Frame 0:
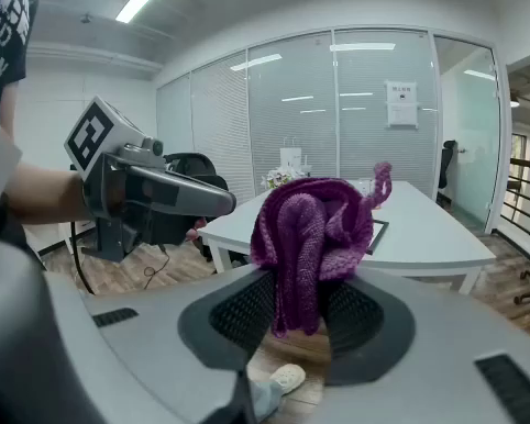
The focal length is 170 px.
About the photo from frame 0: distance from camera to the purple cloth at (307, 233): 9.2 cm.
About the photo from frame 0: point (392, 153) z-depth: 126.3 cm.
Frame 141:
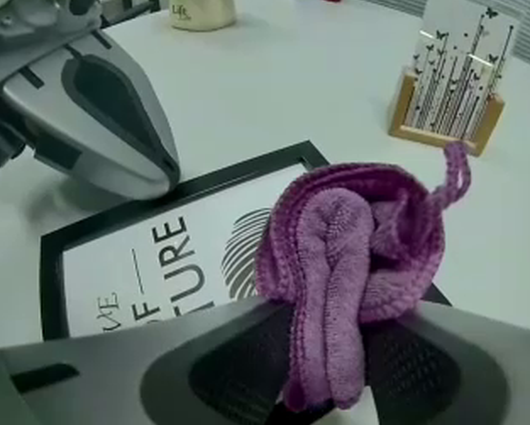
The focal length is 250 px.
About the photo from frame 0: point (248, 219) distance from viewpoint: 70.2 cm.
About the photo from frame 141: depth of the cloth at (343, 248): 9.1 cm.
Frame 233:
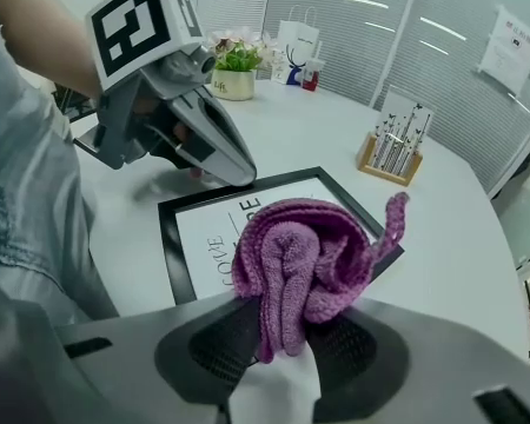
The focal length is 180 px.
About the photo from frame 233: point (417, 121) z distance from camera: 20.2 cm.
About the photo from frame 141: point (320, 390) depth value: 9.8 cm.
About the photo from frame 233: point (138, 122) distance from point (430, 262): 33.6 cm.
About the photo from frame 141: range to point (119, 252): 15.3 cm.
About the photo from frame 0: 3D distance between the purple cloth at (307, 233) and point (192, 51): 330.1 cm.
